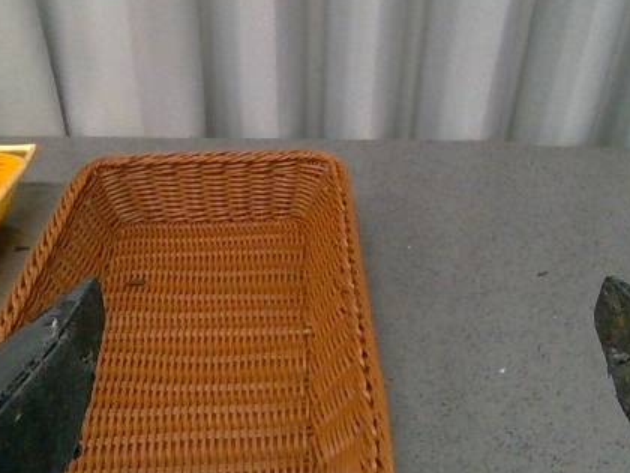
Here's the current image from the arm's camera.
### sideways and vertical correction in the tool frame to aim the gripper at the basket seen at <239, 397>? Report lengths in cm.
Go 4.1 centimetres left and 26.5 centimetres down.

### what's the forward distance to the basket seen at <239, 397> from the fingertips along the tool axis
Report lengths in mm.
I'd say 186 millimetres.

